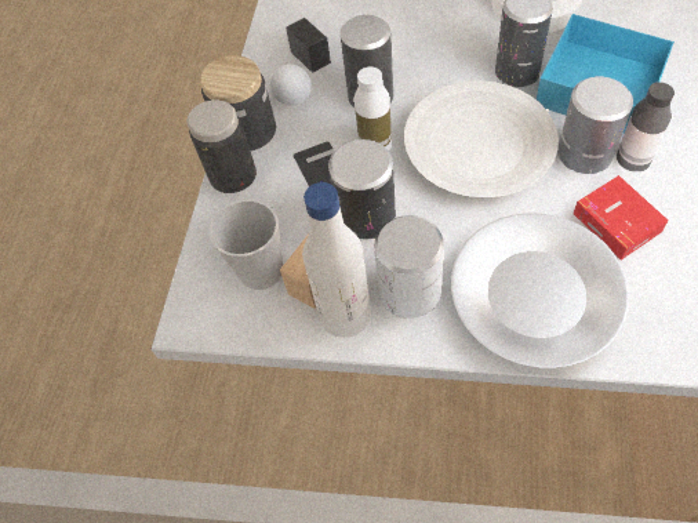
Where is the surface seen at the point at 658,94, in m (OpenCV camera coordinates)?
(0.367, -0.198, 0.768)

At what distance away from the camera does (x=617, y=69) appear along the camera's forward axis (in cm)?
95.9

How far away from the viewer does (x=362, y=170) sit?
76.4 centimetres

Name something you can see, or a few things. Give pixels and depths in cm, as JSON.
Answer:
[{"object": "bottle", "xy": [334, 265], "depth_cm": 65.3}, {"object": "block", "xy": [308, 44], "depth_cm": 96.8}, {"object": "can", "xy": [593, 124], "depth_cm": 78.8}]

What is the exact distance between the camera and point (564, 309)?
0.77 meters

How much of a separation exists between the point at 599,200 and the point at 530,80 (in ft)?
0.77

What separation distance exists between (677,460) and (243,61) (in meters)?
1.08

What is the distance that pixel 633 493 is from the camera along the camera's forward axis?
1525 mm

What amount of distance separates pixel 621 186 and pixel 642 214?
0.05 m

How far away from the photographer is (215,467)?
1659 millimetres

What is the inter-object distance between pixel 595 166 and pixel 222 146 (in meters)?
0.47

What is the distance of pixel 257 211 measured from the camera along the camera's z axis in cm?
78.5

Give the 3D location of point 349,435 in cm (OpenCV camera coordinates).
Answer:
(0.3, 42.5, 166.5)

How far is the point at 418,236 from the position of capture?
0.71 meters

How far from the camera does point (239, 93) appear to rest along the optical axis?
0.85 m
